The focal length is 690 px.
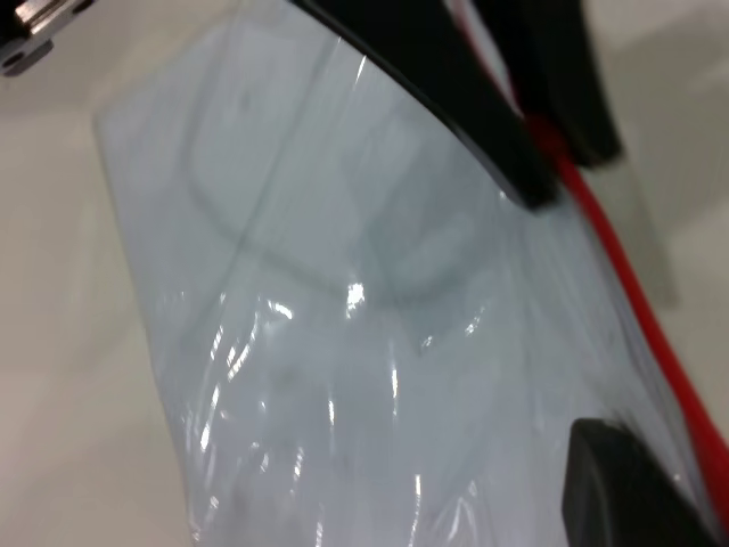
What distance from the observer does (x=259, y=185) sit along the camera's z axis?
0.29m

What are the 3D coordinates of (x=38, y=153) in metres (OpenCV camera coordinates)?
(-0.174, -0.069, 0.380)

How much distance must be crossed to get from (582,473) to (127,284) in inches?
10.12

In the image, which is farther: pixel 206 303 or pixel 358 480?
pixel 206 303

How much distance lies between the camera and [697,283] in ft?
0.70

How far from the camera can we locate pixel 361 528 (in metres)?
0.23

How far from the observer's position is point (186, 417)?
0.914 ft

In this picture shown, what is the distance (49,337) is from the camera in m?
0.33

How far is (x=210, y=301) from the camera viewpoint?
29.0 centimetres

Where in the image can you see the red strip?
(632,288)

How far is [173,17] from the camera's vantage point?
14.31 inches

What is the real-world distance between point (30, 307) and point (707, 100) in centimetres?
31.0

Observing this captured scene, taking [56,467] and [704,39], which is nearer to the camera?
[704,39]

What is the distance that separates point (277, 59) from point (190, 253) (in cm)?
9.9

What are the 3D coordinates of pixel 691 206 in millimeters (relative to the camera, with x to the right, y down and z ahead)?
(105, -23, 221)

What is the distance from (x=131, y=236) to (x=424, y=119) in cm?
15.4

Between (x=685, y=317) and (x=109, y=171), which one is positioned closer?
(x=685, y=317)

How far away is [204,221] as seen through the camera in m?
0.31
